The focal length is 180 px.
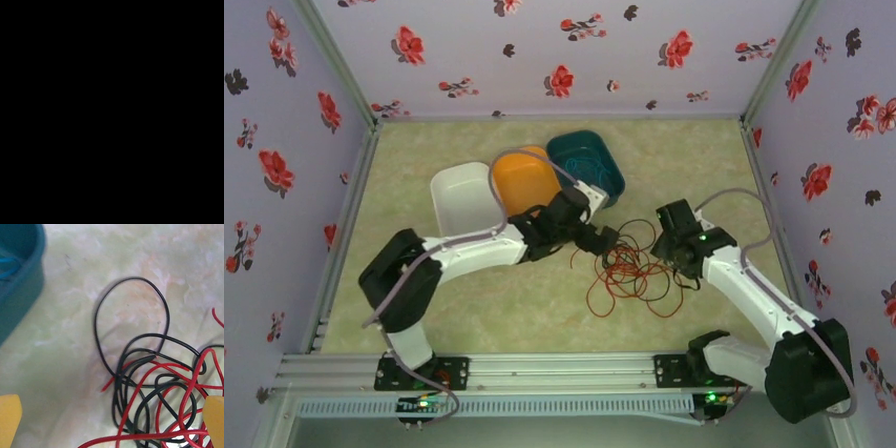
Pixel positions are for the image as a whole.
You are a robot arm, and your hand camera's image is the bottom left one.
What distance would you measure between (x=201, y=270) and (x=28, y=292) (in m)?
0.226

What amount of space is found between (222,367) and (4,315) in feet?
0.743

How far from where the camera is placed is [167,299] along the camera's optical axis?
0.229 meters

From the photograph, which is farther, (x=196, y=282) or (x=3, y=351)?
(x=196, y=282)

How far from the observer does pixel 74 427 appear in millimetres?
165

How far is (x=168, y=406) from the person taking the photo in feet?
0.551

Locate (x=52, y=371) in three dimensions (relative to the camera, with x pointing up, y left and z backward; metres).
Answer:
(-0.035, 0.058, -0.179)

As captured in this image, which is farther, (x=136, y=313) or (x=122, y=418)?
(x=136, y=313)

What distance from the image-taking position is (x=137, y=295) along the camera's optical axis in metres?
0.224

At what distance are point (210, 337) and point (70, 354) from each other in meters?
0.165

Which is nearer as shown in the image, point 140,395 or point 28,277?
point 28,277

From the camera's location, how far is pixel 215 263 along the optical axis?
0.265 meters

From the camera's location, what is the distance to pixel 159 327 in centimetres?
21.4

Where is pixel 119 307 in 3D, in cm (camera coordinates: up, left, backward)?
(3.4, -0.8, -21.5)

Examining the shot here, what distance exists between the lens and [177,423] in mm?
178

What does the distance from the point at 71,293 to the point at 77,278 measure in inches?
0.86

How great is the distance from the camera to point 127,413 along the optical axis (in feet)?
0.522
